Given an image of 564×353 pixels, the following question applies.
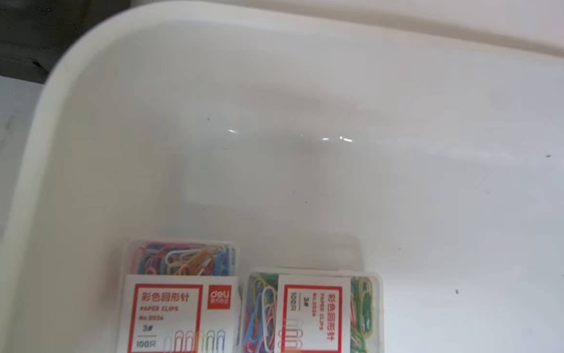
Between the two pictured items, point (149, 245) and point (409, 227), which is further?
point (409, 227)

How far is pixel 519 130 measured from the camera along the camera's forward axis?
0.17 metres

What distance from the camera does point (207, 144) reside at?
19.2 centimetres

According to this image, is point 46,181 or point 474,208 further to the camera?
point 474,208

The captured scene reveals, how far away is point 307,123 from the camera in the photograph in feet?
0.61

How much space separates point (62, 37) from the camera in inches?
6.07

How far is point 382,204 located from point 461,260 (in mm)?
58

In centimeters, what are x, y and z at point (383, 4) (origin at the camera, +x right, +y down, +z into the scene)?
(7.1, -11.0, 22.5)

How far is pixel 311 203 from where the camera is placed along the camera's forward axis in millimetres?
185

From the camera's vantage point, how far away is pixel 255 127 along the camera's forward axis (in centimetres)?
18.9

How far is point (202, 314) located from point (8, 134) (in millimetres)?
138

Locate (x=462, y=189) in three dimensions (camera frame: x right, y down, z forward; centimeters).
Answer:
(11.2, 0.8, 18.9)

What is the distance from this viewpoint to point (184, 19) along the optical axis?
133mm

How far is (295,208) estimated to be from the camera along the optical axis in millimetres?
184

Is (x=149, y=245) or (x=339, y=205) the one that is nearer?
(x=149, y=245)

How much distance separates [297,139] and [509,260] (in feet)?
0.49

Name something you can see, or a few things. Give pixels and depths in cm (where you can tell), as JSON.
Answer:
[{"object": "storage box", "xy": [66, 120]}, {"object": "paper clips", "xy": [179, 320], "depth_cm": 14.9}]
